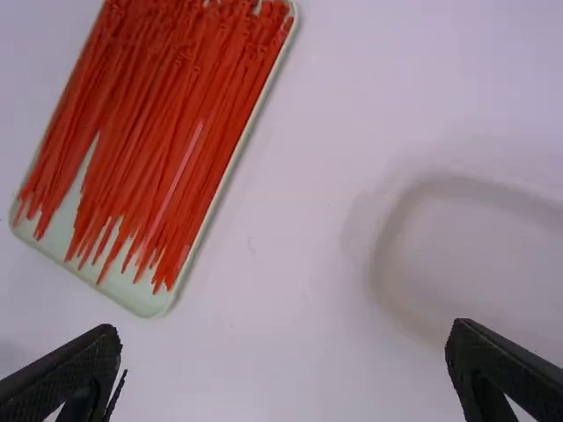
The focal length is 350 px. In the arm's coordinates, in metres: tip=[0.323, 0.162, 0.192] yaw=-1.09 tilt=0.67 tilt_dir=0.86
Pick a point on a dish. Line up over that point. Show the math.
Dish: at (475, 256)
Spot straight below the gripper: (357, 291)
Offset right in the image: about 0.099 m
Offset up in the image: about 0.030 m
Image right, in the arm's axes = (cos(yaw), sin(yaw)) = (cos(-1.09), sin(-1.09)) = (0.462, -0.887)
Image up, in the arm's axes = (-sin(yaw), cos(yaw)) = (0.887, 0.462)
Move = offset right * image right + offset up * image up = 0.099 * (0.462, -0.887) + 0.030 * (0.887, 0.462) = (0.072, -0.074) m
Target = tip + move = (0.323, 0.162) + (0.072, -0.074) = (0.395, 0.088) m
Distance to move = sqrt(0.072^2 + (-0.074)^2) = 0.103 m
Lined up before moving (within 0.02 m)? 0.103 >= 0.02, so no
